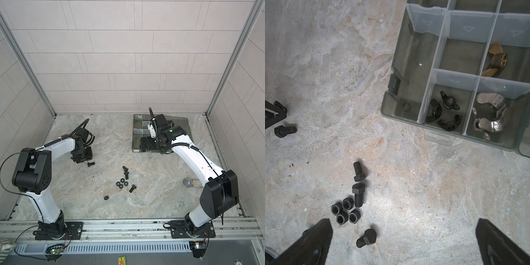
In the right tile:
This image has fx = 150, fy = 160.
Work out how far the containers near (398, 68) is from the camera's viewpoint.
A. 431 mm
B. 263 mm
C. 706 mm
B
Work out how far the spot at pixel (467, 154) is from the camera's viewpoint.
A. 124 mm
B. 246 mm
B
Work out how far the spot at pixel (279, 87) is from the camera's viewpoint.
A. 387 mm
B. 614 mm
A
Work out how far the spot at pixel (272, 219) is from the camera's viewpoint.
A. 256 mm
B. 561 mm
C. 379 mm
C
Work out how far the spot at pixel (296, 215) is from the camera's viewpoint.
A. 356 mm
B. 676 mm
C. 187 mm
A
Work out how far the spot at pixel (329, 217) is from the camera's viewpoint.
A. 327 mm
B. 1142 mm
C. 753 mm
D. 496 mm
A
